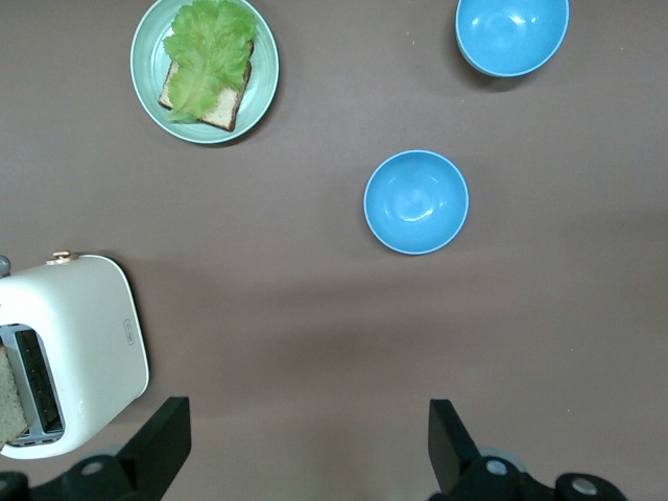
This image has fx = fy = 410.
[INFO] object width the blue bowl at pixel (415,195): 134 millimeters.
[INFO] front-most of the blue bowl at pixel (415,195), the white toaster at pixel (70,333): The white toaster.
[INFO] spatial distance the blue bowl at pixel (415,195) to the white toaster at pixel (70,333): 460 millimeters.
